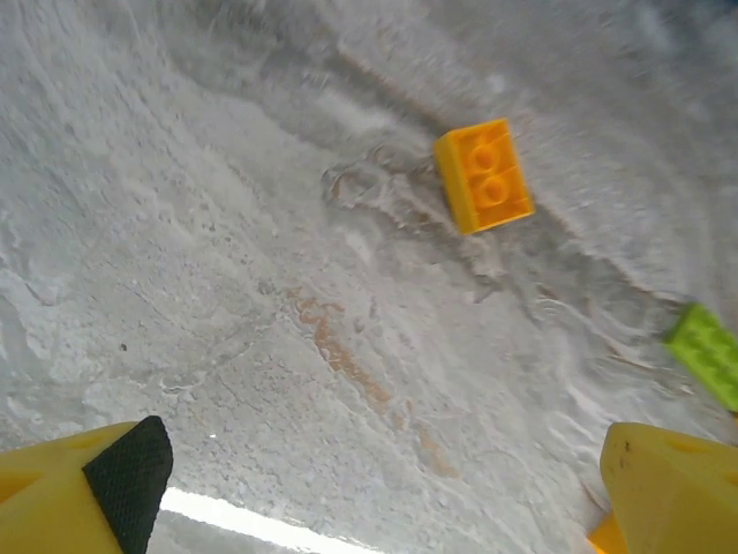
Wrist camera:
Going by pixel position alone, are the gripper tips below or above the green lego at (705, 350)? Below.
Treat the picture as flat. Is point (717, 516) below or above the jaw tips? Below.
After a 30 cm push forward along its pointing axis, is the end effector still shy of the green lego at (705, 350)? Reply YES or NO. NO.
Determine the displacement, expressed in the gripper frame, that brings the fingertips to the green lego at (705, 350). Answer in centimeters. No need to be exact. 19 to the right, then 8 down, then 15 forward
